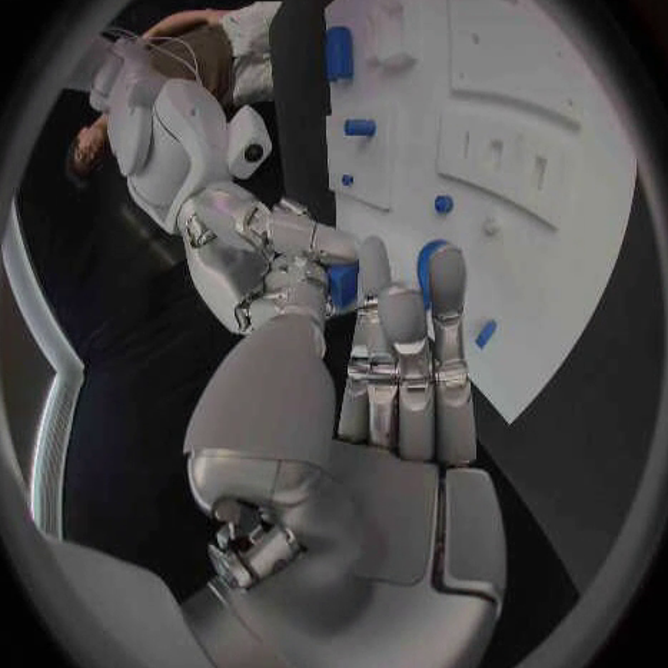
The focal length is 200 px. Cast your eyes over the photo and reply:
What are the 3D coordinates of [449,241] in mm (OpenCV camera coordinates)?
(119, -76, 171)

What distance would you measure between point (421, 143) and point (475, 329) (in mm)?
164

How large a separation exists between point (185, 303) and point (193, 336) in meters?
0.373

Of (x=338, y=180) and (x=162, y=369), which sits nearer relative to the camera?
(x=338, y=180)

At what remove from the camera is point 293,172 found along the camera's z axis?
0.458m

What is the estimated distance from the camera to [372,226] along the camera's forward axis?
0.889 ft

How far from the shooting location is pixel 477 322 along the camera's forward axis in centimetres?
17.2

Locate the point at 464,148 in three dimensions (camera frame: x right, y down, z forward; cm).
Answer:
(11.0, -12.6, 11.4)

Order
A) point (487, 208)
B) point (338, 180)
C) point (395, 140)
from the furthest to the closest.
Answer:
point (338, 180) > point (395, 140) > point (487, 208)

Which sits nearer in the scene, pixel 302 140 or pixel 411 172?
pixel 411 172

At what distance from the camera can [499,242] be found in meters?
0.124

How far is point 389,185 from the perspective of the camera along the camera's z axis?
203 millimetres

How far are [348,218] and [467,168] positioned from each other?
21.6 cm

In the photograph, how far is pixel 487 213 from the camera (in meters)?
0.125

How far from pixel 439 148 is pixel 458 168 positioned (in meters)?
0.025

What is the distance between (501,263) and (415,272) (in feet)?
0.368

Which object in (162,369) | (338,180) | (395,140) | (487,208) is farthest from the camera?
(162,369)

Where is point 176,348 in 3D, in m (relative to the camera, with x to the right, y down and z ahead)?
(-0.913, 0.069, 0.916)

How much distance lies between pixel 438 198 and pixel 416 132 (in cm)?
6.3

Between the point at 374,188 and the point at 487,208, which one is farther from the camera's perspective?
the point at 374,188

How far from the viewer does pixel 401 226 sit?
223 mm

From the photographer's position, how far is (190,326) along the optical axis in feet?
3.371

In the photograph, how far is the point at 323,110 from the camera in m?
0.263
